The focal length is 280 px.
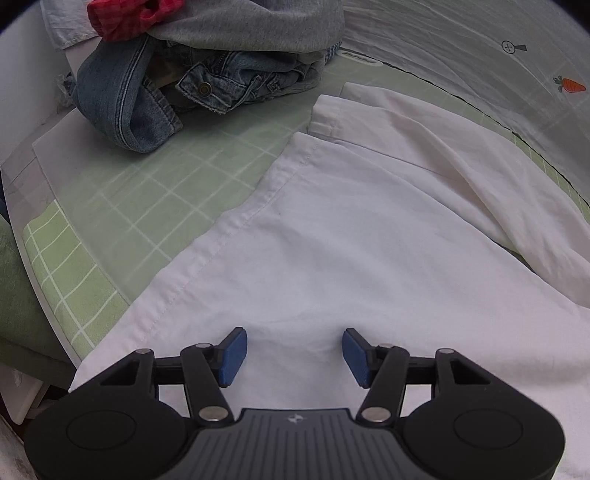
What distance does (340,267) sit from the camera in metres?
0.196

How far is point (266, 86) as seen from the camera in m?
0.267

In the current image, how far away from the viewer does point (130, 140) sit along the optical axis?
0.223 metres

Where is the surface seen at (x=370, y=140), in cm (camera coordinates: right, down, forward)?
(7.5, -12.7, 24.5)

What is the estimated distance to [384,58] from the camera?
40.9cm

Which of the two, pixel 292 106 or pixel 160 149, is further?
pixel 292 106

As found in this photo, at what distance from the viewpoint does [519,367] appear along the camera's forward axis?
0.507 feet

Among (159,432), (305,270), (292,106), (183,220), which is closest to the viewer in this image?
(159,432)

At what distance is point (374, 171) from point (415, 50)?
397 millimetres

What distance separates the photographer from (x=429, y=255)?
0.680ft

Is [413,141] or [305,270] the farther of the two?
[413,141]

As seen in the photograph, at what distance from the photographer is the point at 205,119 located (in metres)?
0.281

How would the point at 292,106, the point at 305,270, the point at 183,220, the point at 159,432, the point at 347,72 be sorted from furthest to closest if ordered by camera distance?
1. the point at 347,72
2. the point at 292,106
3. the point at 183,220
4. the point at 305,270
5. the point at 159,432

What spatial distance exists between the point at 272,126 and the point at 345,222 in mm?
149

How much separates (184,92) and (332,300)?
246 millimetres

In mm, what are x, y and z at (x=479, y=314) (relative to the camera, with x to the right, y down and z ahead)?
(146, 34, 182)

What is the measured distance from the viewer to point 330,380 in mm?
155

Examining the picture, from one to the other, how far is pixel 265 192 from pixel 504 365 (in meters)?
0.239

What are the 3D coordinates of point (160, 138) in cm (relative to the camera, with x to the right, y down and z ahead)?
(-14.5, -14.2, 25.1)

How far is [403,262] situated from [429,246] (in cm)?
3.2

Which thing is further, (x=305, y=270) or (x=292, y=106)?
(x=292, y=106)

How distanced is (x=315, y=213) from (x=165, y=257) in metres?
0.123

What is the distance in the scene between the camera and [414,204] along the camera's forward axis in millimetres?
228
